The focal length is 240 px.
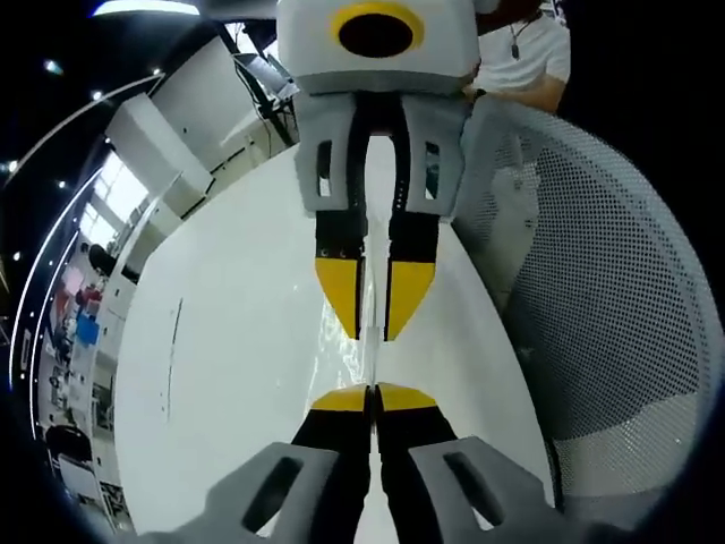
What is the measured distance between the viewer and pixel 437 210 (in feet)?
0.371

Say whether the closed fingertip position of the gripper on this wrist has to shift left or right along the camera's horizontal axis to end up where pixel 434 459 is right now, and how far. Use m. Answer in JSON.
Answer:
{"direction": "right", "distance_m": 0.021}

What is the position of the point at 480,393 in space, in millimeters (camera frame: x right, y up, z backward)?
(100, -109, -182)

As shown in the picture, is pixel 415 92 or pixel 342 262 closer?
pixel 415 92

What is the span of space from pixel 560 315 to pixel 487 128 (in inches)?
7.71

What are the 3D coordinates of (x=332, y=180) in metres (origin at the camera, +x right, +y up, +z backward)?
(-0.019, 0.047, -0.114)

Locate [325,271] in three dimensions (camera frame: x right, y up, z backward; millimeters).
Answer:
(-25, 1, -131)

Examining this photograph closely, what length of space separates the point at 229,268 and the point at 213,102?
14.486 feet

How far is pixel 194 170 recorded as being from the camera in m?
2.925

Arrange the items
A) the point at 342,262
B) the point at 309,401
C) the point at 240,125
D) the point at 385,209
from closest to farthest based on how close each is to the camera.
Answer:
the point at 342,262, the point at 309,401, the point at 385,209, the point at 240,125

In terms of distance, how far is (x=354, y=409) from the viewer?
0.085m

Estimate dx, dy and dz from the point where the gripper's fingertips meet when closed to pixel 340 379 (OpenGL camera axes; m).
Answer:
(-0.030, -0.061, -0.112)

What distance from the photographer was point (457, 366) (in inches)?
8.02

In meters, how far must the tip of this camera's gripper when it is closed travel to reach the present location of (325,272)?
0.056

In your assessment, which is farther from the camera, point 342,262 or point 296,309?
point 296,309

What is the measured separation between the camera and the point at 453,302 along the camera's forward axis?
23.9cm

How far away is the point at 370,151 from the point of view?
0.458 metres

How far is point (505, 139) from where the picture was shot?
18.2 cm

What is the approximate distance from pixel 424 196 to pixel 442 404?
0.180 m

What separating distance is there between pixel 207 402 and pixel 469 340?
384 mm

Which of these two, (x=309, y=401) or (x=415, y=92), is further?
(x=309, y=401)

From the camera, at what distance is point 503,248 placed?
23.2 centimetres

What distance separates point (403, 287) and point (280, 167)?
2.047ft

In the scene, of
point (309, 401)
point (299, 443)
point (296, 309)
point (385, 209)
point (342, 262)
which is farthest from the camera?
point (385, 209)

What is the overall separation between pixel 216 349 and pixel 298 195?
1.100 ft

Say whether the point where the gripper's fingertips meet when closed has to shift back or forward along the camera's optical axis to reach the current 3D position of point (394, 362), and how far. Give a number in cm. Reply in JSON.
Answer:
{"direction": "forward", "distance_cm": 10.3}

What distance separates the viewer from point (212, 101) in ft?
8.610
